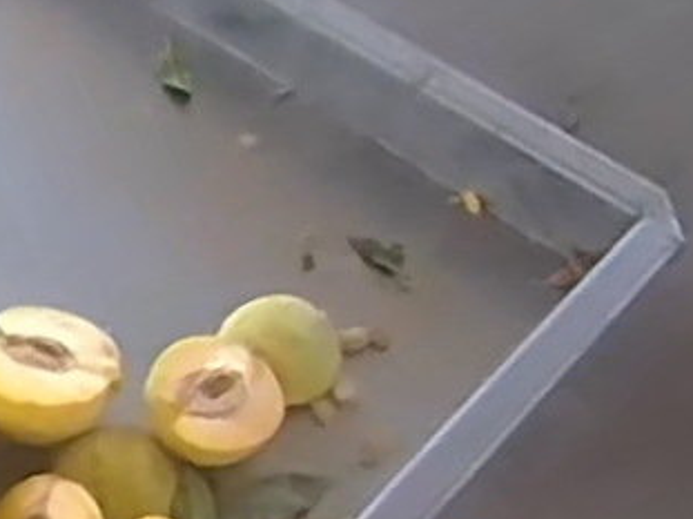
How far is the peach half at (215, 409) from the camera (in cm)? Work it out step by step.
Opposite edges: (144, 399), (284, 399)
True span: about 6.2 cm
Apparent span = 284 - 144 = 140 px
Focal length: about 1420 px
Distance from the camera = focal length * true span / apparent span = 1420 * 6.2 / 140 = 62.9 cm
